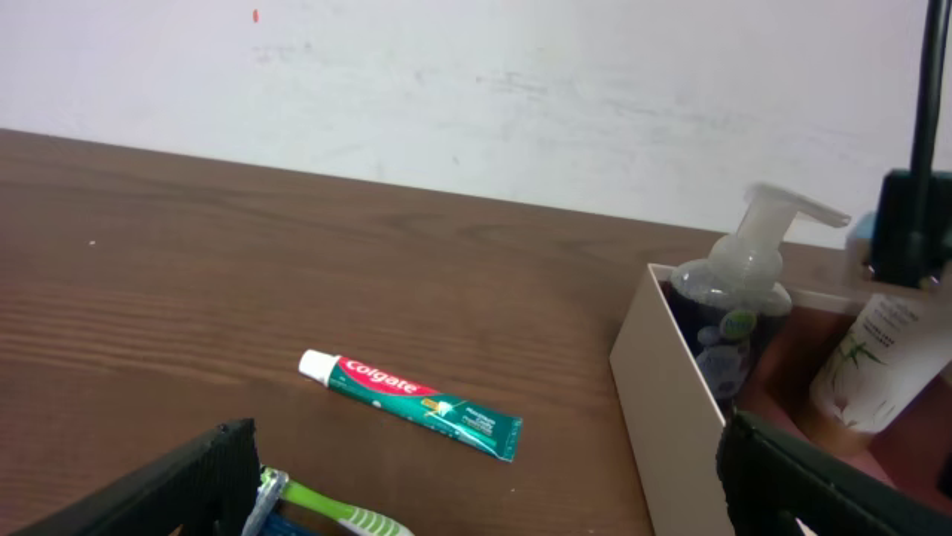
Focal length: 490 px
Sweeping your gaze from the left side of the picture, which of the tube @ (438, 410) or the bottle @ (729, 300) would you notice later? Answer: the bottle
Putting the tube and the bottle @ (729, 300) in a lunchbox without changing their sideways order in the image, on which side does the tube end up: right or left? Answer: left
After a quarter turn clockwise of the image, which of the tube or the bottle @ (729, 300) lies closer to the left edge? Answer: the tube
